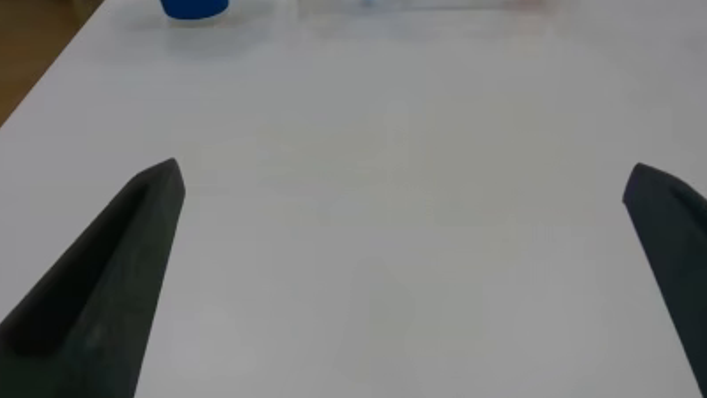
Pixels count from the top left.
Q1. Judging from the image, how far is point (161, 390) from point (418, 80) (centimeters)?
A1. About 28.6 cm apart.

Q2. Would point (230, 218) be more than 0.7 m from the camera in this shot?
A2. no

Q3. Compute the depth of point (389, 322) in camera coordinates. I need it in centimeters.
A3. Depth: 26.8 cm.

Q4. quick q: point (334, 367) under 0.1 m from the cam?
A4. no

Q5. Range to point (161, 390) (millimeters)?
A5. That's 244 mm.

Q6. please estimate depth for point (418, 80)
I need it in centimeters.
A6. Around 43.3 cm.

